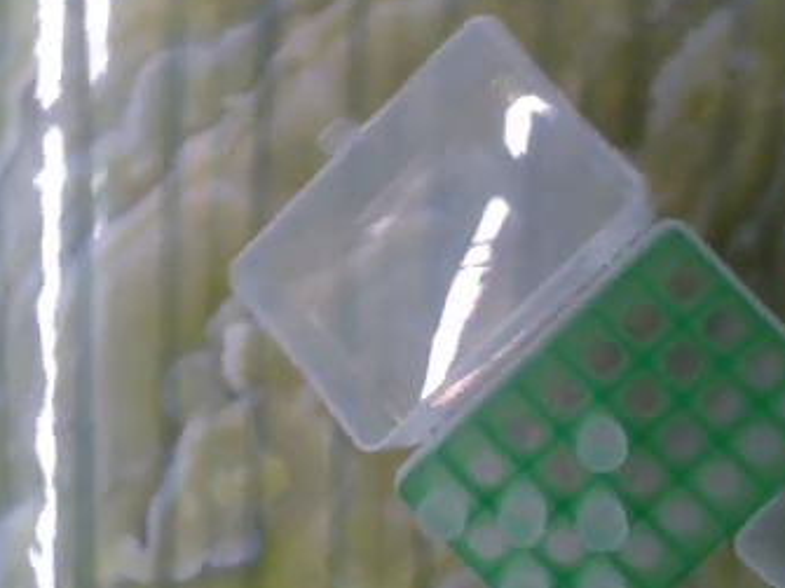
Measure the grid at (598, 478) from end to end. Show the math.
Actual span ≈ 11.9 cm
Opposite edges: (488, 584), (767, 317)
Span in the image = √((767 − 488)² + (584 − 317)²) = 386 px
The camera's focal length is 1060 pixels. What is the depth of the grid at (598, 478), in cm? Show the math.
Depth = focal length × actual span / span in the image = 1060 × 11.9 / 386 = 32.7 cm
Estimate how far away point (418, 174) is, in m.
0.454
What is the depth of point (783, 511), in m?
0.458
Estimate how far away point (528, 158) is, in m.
0.448
